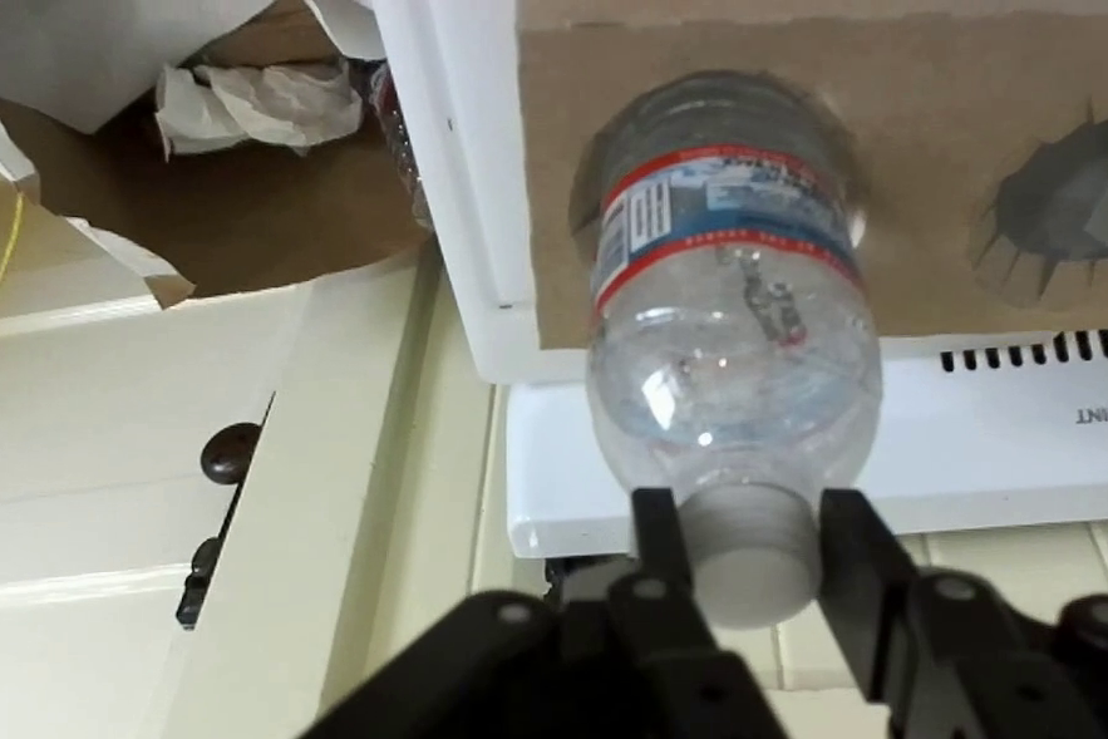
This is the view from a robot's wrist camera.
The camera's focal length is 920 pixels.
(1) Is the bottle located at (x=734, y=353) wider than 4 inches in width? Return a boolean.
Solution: false
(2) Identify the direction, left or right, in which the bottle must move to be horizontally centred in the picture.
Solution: left
